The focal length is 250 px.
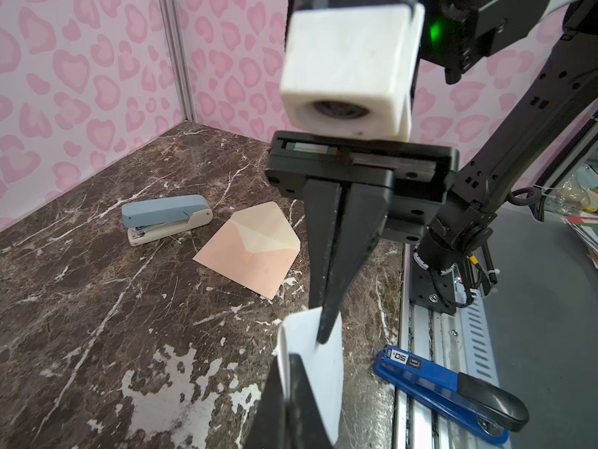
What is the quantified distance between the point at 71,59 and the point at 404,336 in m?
0.798

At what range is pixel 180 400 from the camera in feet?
0.973

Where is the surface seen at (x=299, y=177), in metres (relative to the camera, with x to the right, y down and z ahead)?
(-0.001, -0.024, 0.141)

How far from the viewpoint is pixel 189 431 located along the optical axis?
0.279 metres

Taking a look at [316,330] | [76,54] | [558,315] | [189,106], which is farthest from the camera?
[189,106]

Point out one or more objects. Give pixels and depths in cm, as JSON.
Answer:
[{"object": "envelope", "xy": [250, 252], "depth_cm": 46.0}]

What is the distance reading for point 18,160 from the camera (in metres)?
0.452

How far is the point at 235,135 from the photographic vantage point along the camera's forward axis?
76.4 cm

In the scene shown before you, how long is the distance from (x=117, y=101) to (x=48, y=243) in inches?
14.58

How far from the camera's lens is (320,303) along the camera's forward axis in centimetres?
12.6

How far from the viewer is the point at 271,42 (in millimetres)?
653

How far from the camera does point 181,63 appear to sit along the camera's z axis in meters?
0.733

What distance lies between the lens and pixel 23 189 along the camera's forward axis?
0.471 metres

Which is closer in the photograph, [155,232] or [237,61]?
[155,232]

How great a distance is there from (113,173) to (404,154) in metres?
0.673

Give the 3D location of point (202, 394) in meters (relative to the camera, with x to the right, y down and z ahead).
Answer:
(-0.120, 0.196, 0.305)

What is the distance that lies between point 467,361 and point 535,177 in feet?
1.714

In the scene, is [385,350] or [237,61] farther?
[237,61]
